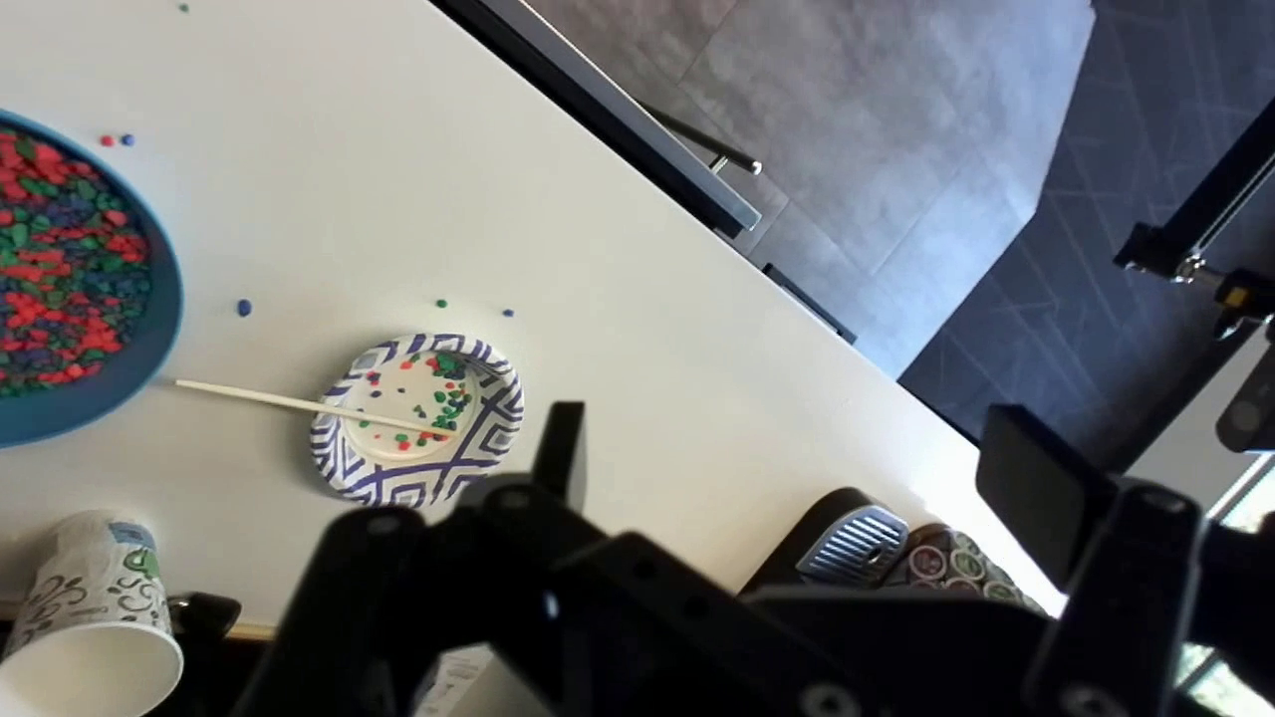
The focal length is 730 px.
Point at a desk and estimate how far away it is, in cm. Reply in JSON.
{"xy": [647, 329], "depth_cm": 61.9}
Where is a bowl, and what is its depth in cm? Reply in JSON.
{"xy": [488, 427], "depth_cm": 56.6}
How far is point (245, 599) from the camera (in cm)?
56.6
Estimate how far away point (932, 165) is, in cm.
189.1
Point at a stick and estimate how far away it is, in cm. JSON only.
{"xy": [270, 398], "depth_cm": 47.8}
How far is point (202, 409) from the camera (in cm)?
47.1
